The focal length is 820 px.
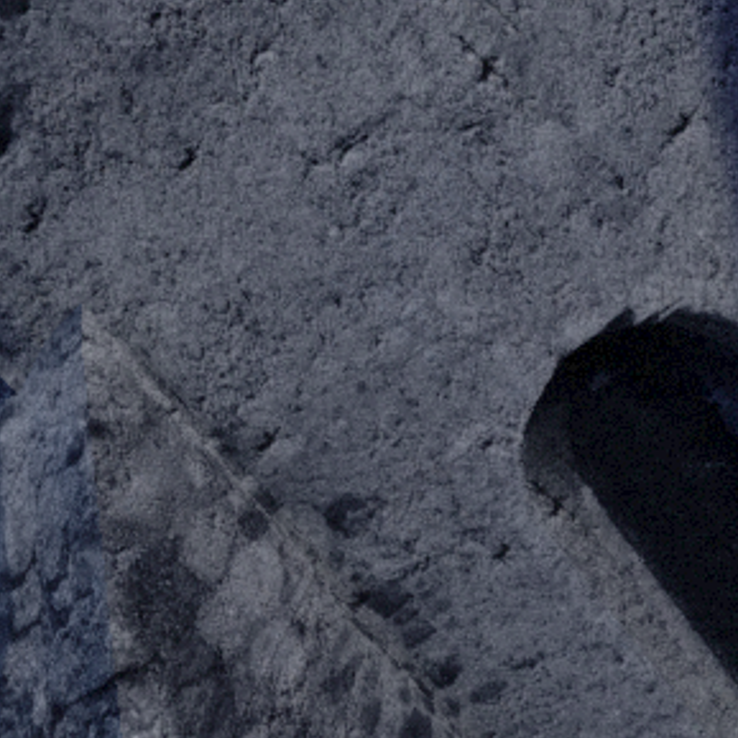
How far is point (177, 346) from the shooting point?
2961mm

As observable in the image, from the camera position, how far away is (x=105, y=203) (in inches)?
113

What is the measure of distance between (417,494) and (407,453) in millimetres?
165

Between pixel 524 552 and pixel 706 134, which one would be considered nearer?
pixel 706 134

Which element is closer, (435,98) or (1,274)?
(435,98)

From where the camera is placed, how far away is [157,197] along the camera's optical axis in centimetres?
286

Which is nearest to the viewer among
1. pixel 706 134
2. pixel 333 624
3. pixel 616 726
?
pixel 706 134

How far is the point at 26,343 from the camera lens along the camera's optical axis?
2993mm

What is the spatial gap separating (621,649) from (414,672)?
83 centimetres

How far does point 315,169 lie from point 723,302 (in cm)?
148

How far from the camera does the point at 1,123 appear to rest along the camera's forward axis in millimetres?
2844

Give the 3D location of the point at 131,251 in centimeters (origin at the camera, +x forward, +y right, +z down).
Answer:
(290, -80, -39)

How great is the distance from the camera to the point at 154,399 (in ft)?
9.38

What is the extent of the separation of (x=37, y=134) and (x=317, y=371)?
1.20 m

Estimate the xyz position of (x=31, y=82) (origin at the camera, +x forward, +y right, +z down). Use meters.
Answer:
(2.81, -1.08, -0.91)

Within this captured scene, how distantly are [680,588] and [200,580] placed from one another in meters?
1.87

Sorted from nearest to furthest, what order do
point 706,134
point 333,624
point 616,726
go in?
point 706,134 < point 333,624 < point 616,726

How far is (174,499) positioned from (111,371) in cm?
48

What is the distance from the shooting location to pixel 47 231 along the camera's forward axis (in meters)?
2.91

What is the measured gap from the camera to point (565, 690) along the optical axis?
3153 millimetres

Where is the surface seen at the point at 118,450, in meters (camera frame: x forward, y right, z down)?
(2.63, -0.78, 0.27)

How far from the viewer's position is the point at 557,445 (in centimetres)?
309

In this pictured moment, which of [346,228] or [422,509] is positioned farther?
[422,509]
